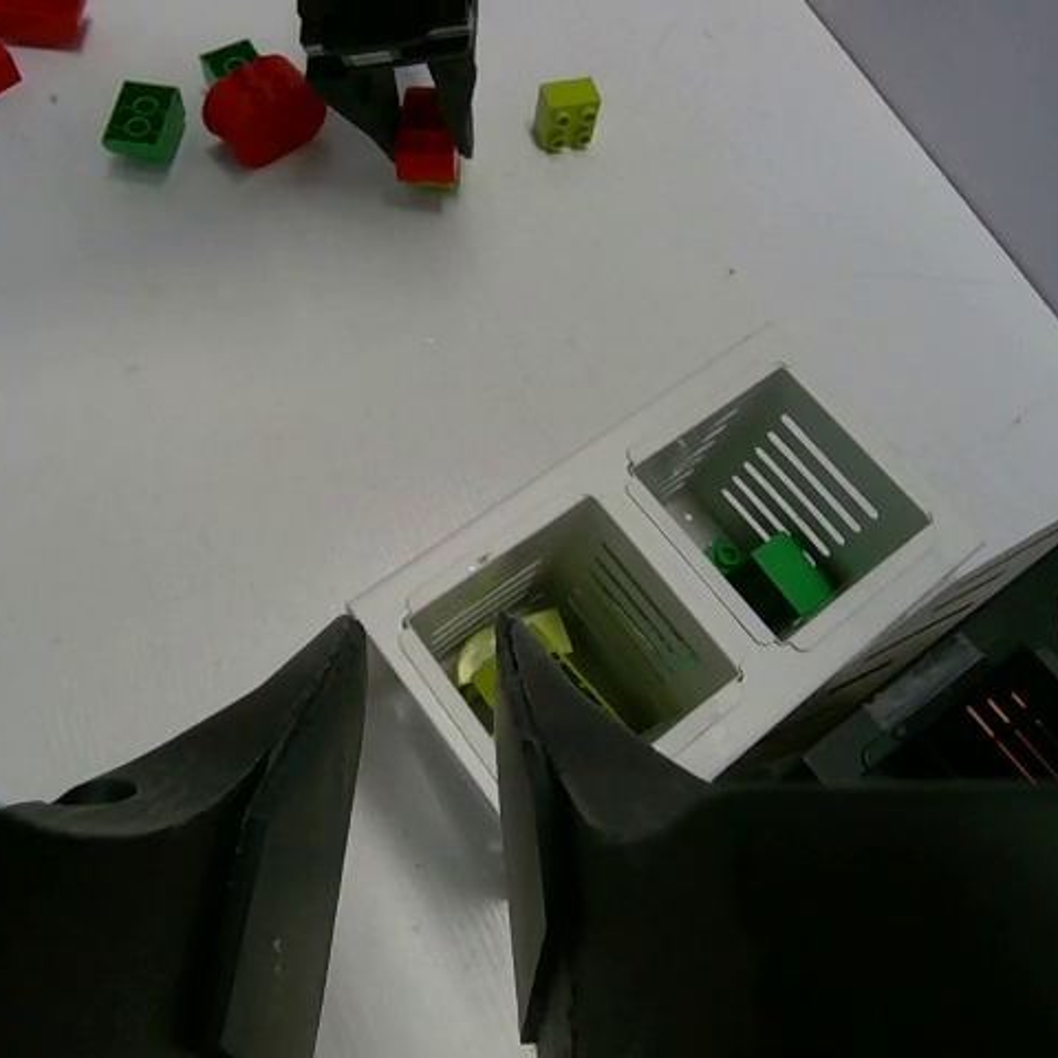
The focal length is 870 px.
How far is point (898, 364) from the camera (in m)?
0.475
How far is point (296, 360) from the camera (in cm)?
44.8
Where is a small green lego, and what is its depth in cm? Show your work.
Location: (565, 120)
Edges: (536, 114), (596, 114)
Span in the image = 596 - 536 = 60 px
Real span ≈ 3.4 cm
Depth = focal length * real span / span in the image = 870 * 3.4 / 60 = 49.3 cm
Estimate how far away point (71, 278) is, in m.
0.458
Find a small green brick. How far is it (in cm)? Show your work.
Location: (148, 115)
Edges: (113, 112), (184, 130)
Span in the image = sqrt((184 - 113)^2 + (130 - 112)^2) = 73 px
Real span ≈ 3.9 cm
Depth = focal length * real span / span in the image = 870 * 3.9 / 73 = 46.5 cm
